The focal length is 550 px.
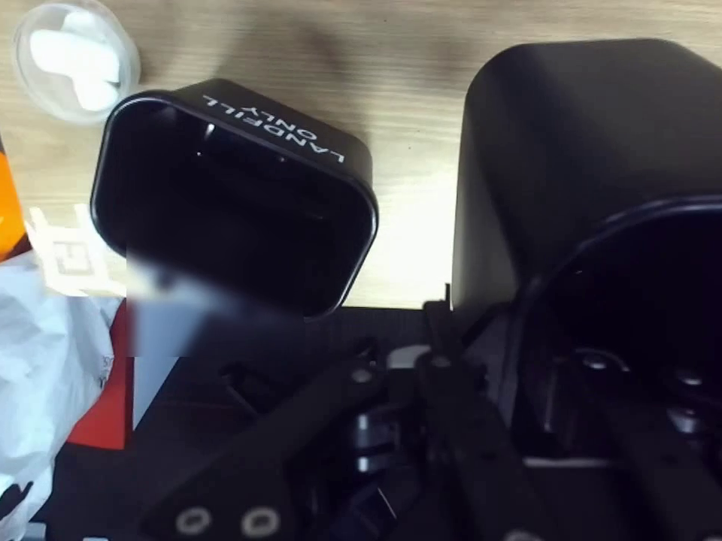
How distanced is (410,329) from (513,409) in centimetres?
135.3

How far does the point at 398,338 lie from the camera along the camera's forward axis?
59.28 inches

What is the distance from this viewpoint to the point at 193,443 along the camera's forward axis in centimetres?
171.4

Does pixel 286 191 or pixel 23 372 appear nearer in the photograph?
pixel 286 191

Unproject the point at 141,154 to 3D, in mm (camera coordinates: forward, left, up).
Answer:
(427, 166, 88)

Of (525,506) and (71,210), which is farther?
(71,210)

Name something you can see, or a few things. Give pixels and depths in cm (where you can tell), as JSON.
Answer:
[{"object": "standing bin", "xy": [232, 187], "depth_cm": 54.0}, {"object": "held bin", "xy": [608, 127]}]

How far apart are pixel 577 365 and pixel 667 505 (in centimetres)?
5.3

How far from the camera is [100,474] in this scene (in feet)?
5.886

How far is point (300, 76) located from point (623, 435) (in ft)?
1.530

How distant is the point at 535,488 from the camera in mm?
77

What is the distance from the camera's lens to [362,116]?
0.511m

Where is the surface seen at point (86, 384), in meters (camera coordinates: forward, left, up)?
(0.768, 0.371, -0.155)

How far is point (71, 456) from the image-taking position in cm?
177.0

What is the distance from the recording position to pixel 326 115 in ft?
1.687

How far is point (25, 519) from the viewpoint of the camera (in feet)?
2.362

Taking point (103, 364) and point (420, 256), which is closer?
point (420, 256)

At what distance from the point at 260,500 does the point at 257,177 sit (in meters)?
0.488
